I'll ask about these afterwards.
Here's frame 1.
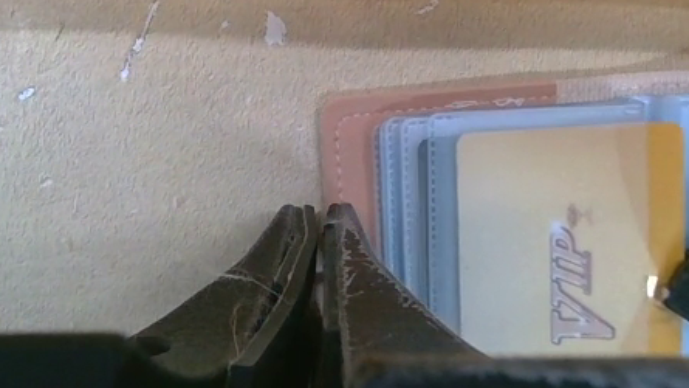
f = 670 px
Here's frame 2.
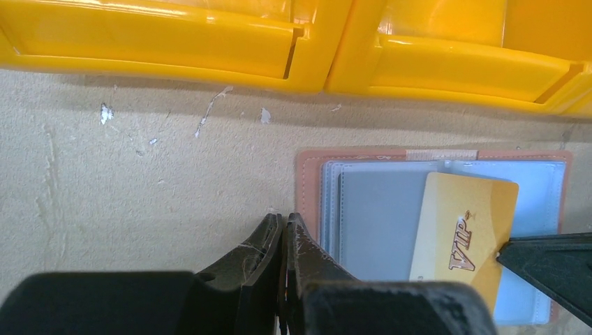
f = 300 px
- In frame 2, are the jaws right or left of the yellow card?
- Left.
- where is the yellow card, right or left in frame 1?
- Right.
